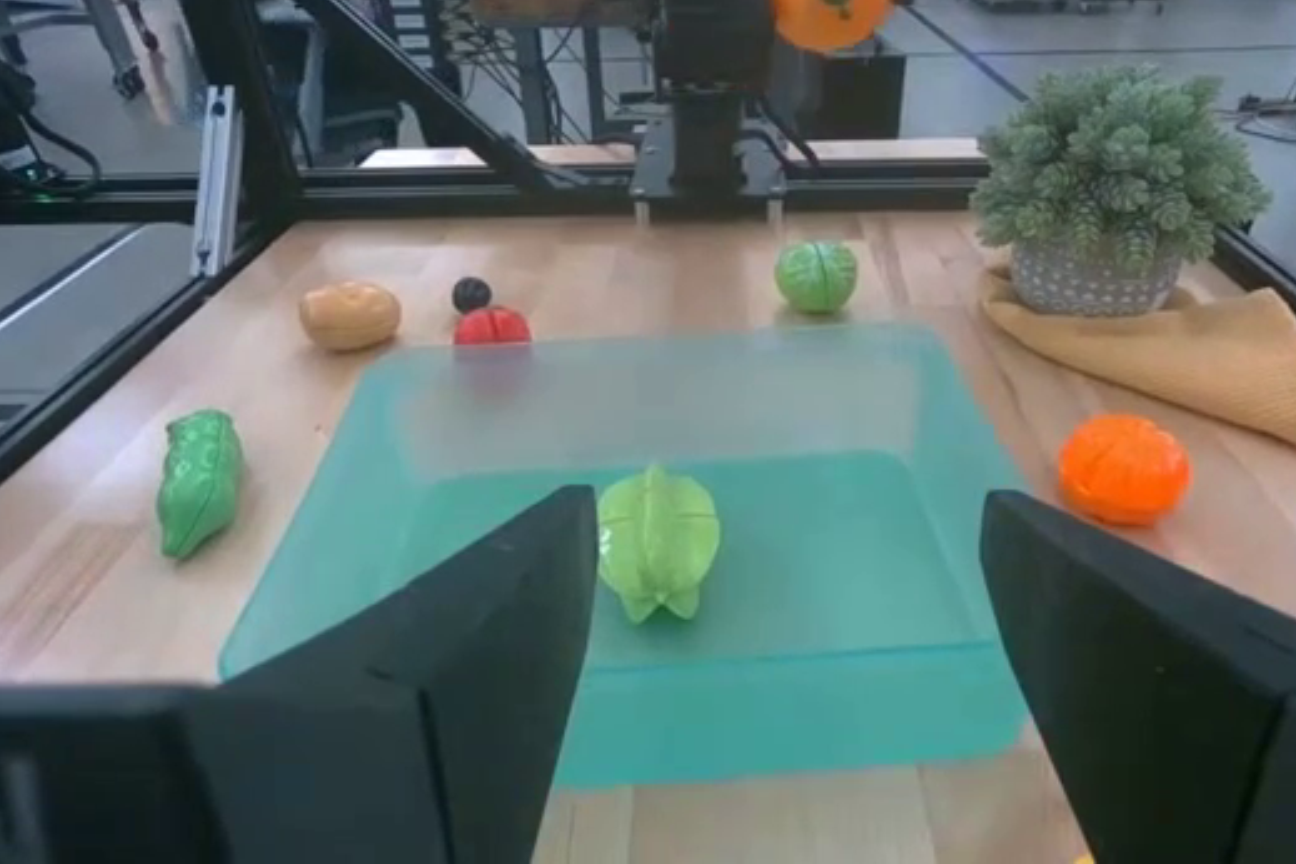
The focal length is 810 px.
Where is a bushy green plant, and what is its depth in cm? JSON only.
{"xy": [1122, 173], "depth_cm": 40.8}
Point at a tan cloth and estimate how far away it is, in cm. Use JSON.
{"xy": [1222, 355], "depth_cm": 42.5}
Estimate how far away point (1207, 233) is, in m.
0.409
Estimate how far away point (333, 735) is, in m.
0.048
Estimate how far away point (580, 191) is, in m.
0.656
